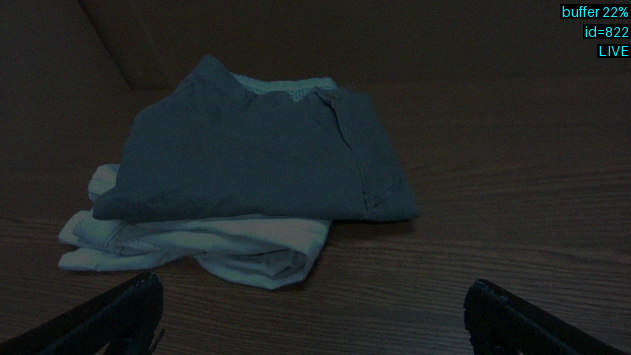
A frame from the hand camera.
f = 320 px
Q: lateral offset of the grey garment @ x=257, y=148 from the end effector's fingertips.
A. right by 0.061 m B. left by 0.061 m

B.

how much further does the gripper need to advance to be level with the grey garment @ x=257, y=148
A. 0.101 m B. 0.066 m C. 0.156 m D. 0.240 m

D.

